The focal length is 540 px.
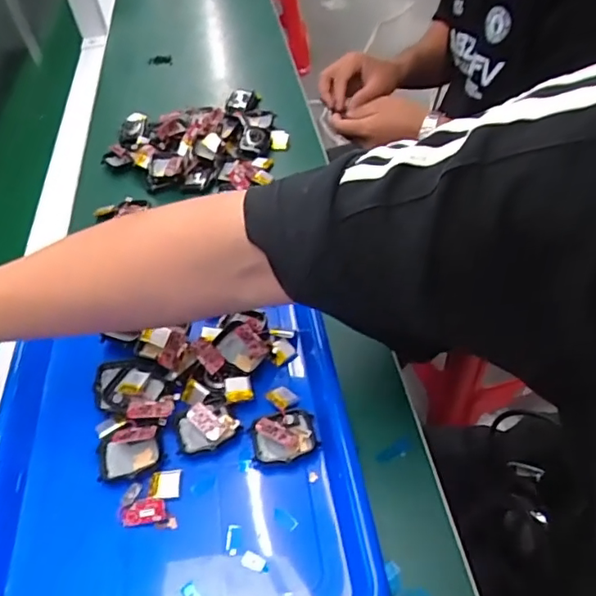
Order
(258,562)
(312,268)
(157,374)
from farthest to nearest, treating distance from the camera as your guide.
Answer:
(157,374) → (258,562) → (312,268)

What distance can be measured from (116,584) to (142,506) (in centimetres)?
4.6

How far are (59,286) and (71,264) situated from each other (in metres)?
0.017

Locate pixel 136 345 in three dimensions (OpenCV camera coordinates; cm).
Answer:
(-12.9, 3.8, 43.0)

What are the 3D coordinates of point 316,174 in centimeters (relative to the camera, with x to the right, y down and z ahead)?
(1.1, -7.4, 32.4)

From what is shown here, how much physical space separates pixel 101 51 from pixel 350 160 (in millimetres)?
722

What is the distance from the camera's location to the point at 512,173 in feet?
0.801

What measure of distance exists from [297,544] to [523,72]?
53.1 centimetres

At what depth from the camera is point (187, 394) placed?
409 millimetres

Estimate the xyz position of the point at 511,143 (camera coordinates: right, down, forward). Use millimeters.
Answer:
(97, -70, 245)

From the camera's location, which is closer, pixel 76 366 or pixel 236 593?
pixel 236 593

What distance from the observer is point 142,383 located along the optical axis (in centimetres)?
40.7

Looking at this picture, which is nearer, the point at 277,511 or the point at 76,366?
the point at 277,511

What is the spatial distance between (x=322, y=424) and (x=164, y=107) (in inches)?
28.12

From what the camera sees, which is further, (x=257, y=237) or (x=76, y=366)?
(x=76, y=366)

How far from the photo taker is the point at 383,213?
284 mm

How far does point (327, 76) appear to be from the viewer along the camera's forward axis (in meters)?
0.739

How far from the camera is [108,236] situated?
0.334 metres

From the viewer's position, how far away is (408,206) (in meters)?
0.279

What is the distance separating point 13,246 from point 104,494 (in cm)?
105.1

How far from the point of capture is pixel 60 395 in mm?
422

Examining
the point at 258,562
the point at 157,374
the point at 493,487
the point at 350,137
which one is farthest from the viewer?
the point at 350,137

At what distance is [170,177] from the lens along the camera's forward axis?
23.46 inches
